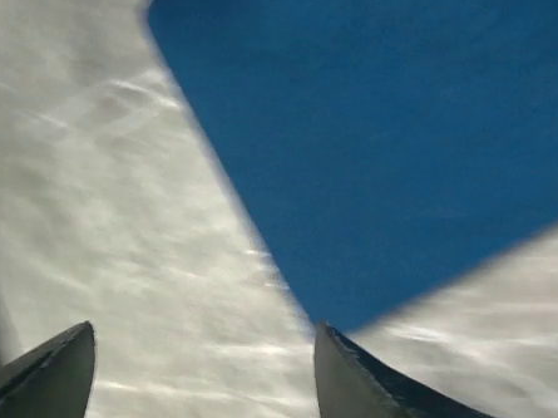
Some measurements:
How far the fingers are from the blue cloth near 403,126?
14.1 cm

